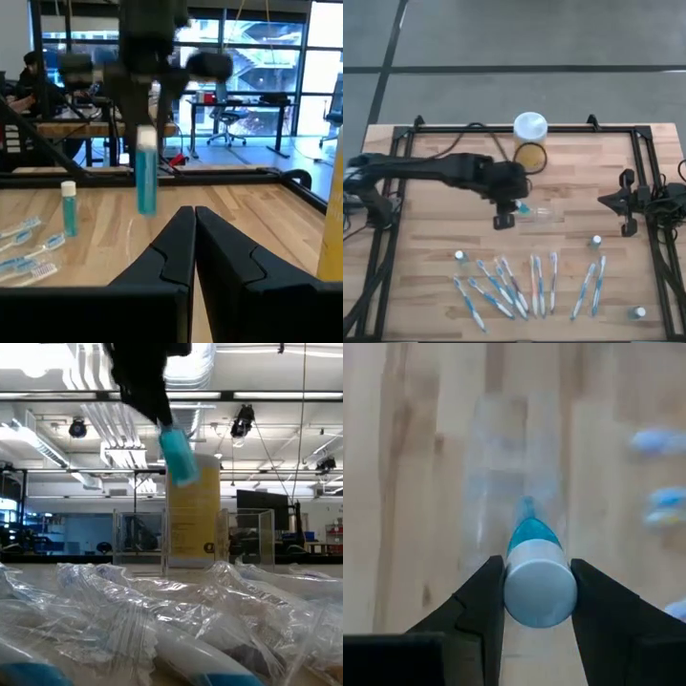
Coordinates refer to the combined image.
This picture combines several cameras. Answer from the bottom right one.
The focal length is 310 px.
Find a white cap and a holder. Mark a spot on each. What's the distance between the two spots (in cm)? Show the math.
White cap: pixel (536, 572), depth ≈ 9.1 cm
Holder: pixel (510, 467), depth ≈ 30.5 cm
Difference across the image ≈ 6.6 cm
Depth difference = 30.5 − 9.1 = 21.4 cm
Straight-line distance = √(difference across the image² + depth difference²) = √(6.6² + 21.4²) = 22.4 cm
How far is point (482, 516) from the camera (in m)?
0.298
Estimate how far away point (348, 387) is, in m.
0.323
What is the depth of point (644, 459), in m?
0.307
